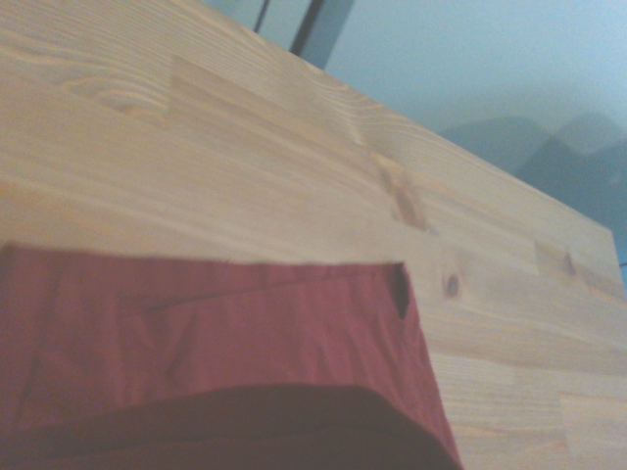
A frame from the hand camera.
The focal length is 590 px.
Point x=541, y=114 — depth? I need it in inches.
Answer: Approximately 39.2 inches.
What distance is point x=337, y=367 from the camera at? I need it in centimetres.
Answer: The camera is 31.2 centimetres from point x=337, y=367.
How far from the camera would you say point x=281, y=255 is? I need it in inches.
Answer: About 12.3 inches.
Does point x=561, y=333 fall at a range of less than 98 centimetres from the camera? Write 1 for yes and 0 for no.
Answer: 1
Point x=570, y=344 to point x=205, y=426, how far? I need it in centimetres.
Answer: ~37.0 centimetres
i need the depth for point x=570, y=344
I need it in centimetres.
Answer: Maybe 50.6 centimetres.
